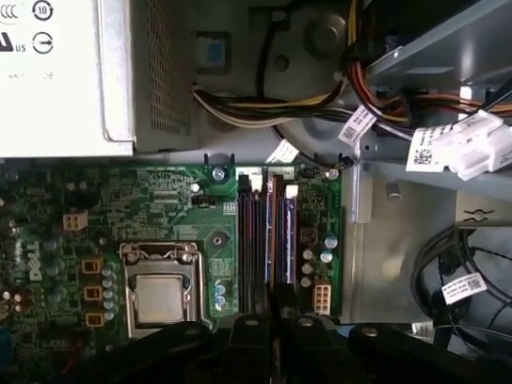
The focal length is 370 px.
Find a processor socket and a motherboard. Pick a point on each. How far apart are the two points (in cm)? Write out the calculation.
Processor socket: at (163, 272), depth ≈ 24.1 cm
Motherboard: at (86, 258), depth ≈ 23.9 cm
Offset across the image ≈ 5.0 cm
Depth offset = 24.1 − 23.9 = 0.2 cm
Straight-line distance = √(offset across the image² + depth offset²) = √(5.0² + 0.2²) = 5.0 cm
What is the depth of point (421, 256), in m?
0.259
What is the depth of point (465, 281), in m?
0.224
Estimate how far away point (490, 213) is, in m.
0.199
